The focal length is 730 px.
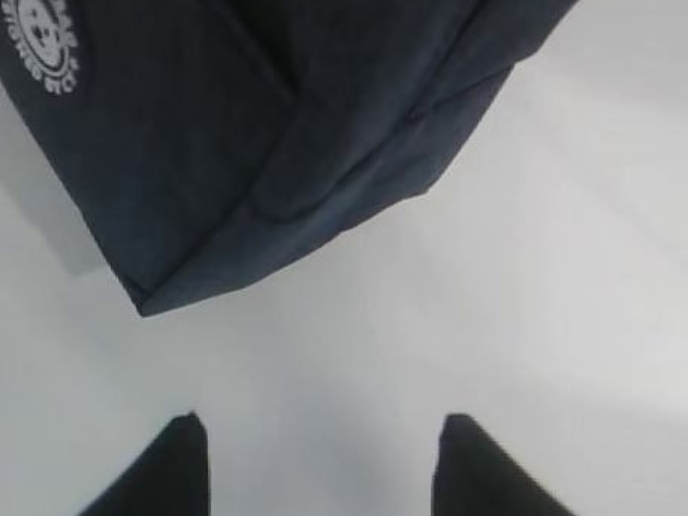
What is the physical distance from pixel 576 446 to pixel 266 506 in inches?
4.31

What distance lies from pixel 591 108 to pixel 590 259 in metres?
0.061

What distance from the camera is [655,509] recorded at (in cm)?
25.8

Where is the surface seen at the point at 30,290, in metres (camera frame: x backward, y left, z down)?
(-0.208, 0.090, 0.009)

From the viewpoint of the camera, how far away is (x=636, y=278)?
0.912 feet

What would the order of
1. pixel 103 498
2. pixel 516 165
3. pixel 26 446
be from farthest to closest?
1. pixel 516 165
2. pixel 26 446
3. pixel 103 498

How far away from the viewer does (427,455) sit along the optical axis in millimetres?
235

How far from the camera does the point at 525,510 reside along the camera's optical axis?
0.089m

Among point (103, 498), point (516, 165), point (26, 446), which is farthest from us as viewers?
point (516, 165)

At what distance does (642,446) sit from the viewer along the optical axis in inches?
10.29

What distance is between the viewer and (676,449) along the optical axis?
266 millimetres

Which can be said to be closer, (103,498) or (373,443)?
(103,498)

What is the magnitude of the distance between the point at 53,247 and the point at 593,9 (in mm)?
226

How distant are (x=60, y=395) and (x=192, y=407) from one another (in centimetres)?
3.7

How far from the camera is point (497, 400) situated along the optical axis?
9.76 inches

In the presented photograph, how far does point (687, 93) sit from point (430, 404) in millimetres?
173

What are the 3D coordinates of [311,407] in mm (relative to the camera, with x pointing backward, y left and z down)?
(-225, 10, 46)

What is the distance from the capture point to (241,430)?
216 mm

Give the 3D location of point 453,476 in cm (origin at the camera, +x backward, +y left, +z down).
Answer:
(-10.7, -1.6, 3.1)

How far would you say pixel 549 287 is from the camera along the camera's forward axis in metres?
0.265

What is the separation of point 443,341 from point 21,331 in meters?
0.131

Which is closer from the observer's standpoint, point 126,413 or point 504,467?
point 504,467

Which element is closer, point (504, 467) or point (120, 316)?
point (504, 467)
